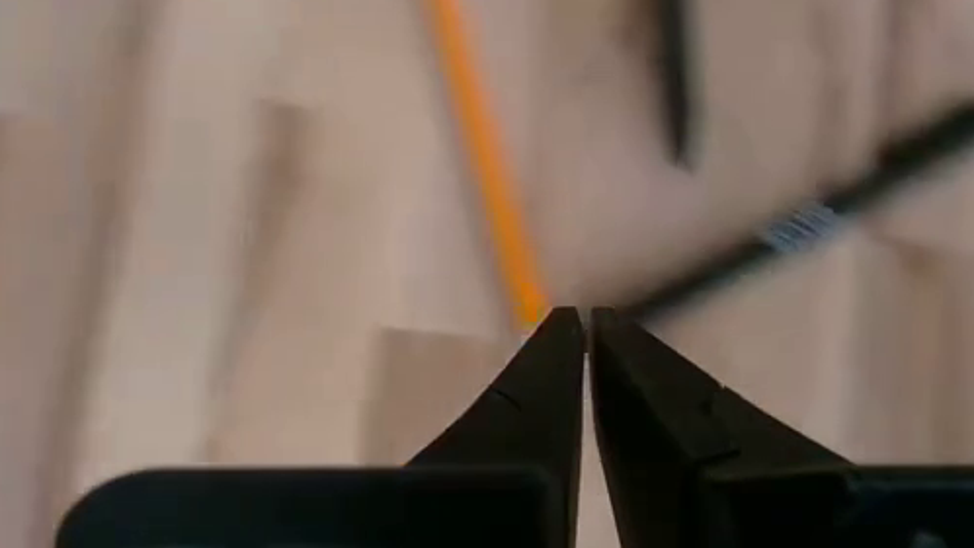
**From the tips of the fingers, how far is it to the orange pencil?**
71 millimeters

